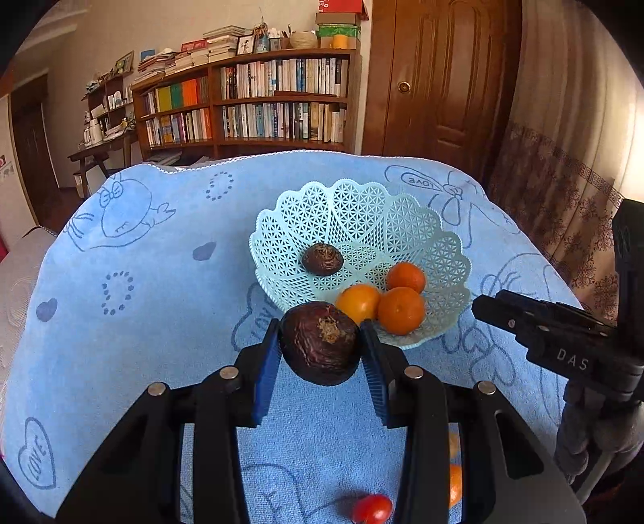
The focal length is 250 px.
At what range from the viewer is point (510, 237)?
348 mm

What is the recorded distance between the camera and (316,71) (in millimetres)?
971

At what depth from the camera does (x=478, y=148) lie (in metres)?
1.107

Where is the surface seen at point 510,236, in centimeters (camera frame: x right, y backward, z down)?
(34.7, -35.0, -5.1)

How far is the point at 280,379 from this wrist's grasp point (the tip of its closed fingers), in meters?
0.084

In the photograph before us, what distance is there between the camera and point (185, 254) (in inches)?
10.89

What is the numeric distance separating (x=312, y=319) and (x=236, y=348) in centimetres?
12.4

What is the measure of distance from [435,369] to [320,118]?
1.284 metres

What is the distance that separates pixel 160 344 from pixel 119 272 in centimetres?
12.8

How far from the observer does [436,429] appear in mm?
48

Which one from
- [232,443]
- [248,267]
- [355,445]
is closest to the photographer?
[232,443]

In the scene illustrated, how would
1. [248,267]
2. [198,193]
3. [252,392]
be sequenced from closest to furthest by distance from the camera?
[252,392], [248,267], [198,193]

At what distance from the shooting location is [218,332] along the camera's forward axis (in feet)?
0.684

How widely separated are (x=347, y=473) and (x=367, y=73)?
1535 millimetres

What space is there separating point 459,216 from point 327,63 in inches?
43.30

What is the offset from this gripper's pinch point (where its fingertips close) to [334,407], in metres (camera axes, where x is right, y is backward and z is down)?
(0.012, -0.038, 0.075)

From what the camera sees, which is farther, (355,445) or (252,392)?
(355,445)

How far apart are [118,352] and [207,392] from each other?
0.655ft

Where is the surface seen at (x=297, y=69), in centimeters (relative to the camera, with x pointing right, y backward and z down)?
(-11.3, -98.1, -100.7)

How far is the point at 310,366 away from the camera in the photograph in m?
0.098

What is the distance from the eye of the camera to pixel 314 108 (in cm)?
111.0

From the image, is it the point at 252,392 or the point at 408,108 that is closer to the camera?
the point at 252,392

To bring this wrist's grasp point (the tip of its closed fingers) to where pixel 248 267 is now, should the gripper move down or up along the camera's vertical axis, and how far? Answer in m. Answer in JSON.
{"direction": "up", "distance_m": 0.032}

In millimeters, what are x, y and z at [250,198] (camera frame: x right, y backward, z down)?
(-108, -371, -104)

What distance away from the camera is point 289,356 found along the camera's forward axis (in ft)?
0.343

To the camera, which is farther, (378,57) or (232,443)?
(378,57)

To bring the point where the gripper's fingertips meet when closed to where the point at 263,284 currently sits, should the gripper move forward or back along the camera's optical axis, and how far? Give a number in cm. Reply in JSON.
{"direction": "forward", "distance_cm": 5.4}
